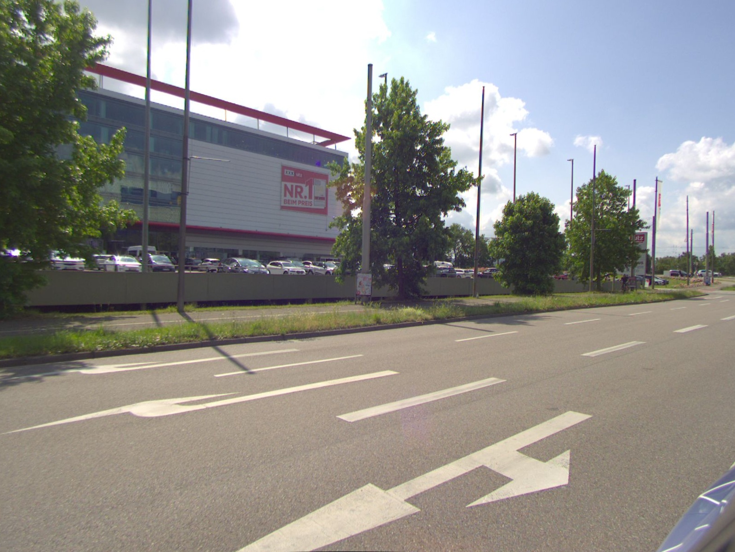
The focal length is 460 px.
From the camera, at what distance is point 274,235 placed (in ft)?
259

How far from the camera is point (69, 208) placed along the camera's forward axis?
13251 mm

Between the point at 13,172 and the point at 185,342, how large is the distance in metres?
5.89

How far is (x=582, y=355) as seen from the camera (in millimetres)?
8677

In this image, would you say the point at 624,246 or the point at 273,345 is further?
the point at 624,246

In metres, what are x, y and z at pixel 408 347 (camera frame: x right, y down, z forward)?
(0.86, 1.43, 9.63)

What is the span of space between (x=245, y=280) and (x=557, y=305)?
14.7m

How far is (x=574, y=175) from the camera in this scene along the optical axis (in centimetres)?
5088

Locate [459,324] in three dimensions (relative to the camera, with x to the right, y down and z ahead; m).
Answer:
(2.83, 1.43, 14.28)

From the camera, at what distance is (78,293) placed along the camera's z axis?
681 inches

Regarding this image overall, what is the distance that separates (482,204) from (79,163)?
19.5 meters

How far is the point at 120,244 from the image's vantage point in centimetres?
6416

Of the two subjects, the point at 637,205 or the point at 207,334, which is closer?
the point at 207,334

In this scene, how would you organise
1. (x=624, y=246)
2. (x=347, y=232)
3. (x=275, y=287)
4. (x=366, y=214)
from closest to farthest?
(x=366, y=214) → (x=347, y=232) → (x=275, y=287) → (x=624, y=246)

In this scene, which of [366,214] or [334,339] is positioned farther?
[366,214]

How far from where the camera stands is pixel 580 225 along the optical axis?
3907cm

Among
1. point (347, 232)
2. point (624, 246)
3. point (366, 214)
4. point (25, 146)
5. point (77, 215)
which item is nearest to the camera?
point (25, 146)

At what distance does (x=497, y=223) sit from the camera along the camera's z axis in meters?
31.8

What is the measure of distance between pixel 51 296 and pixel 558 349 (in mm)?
17362

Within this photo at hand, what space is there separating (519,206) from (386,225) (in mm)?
13362

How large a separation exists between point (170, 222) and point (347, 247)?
193ft

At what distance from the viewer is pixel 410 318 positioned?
1406 centimetres

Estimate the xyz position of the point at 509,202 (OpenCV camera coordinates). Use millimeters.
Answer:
(9866, -4923, 32129)
